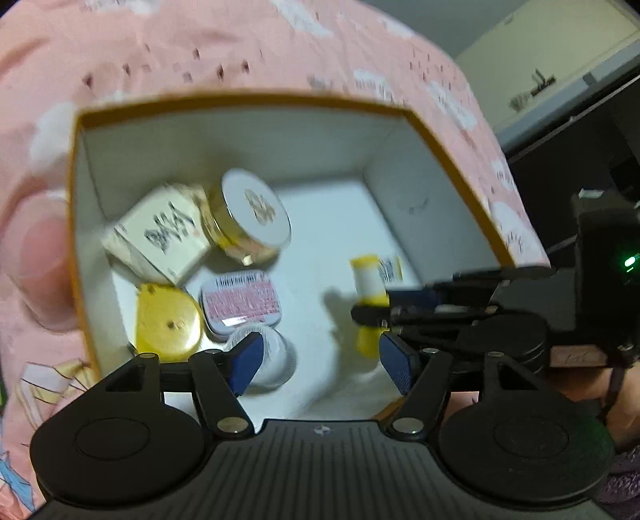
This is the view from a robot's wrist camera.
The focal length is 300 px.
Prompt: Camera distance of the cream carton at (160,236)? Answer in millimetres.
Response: roughly 193 mm

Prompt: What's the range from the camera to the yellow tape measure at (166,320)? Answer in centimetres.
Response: roughly 18.0 cm

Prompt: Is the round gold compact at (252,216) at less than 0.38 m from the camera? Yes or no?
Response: yes

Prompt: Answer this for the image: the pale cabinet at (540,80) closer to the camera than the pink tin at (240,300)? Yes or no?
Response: no

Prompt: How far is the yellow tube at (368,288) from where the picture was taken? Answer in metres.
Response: roughly 0.220 m

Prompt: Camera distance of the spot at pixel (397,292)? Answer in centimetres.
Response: roughly 22.4 cm

